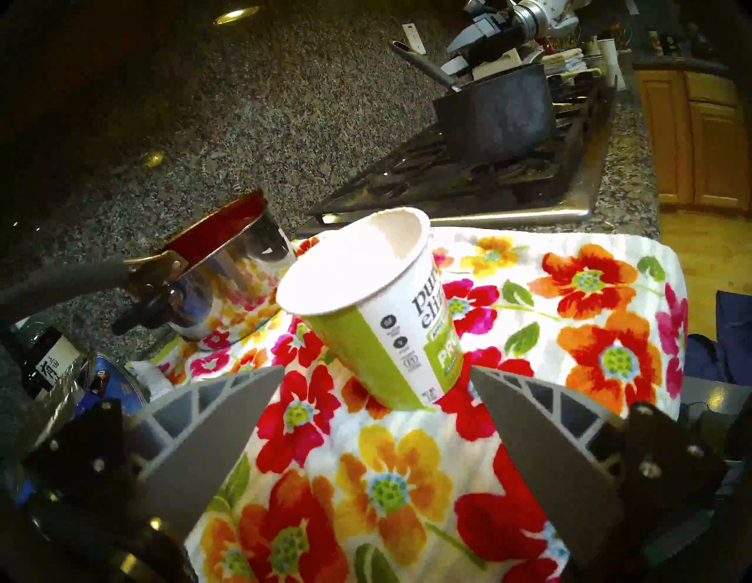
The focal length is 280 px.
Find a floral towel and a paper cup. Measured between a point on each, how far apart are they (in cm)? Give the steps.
Floral towel: pixel (345, 488), depth: about 14.0 cm
Paper cup: pixel (392, 347), depth: about 13.0 cm
Gap across the image: about 8.1 cm
Depth gap = 14.0 - 13.0 = 1.0 cm
Total distance = sqrt(gap across the image^2 + depth gap^2) = sqrt(8.1^2 + 1.0^2) = 8.2 cm
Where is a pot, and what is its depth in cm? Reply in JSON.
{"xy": [207, 284], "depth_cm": 28.2}
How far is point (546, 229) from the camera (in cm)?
24.9
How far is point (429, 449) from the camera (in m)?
0.142
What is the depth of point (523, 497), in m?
0.106
